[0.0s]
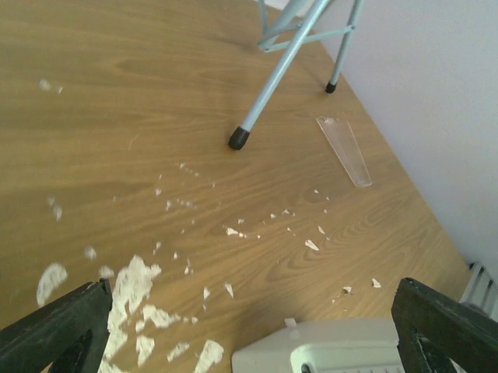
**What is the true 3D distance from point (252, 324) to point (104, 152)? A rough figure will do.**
~21 centimeters

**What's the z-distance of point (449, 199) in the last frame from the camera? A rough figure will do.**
Looks like 66 centimeters.

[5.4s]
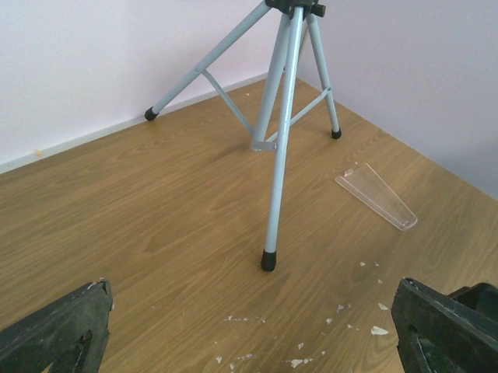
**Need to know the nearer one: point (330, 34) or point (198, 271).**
Should be point (198, 271).

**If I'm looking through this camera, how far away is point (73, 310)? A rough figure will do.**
The camera is 8 centimeters from point (73, 310).

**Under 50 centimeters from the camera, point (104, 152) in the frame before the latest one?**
Yes

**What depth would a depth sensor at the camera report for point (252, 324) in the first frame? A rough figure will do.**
Its depth is about 28 centimeters.

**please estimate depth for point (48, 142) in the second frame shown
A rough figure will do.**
Estimated at 48 centimeters.

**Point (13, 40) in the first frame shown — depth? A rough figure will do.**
That's 27 centimeters.

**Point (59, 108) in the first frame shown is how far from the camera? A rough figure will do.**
It's roughly 27 centimeters from the lens.

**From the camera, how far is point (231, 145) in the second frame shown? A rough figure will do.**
Close to 55 centimeters.

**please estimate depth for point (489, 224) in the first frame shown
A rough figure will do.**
Depth: 62 centimeters.

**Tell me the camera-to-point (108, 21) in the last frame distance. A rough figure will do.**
Roughly 43 centimeters from the viewpoint.

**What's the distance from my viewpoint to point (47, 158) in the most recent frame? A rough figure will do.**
About 46 centimeters from the camera.

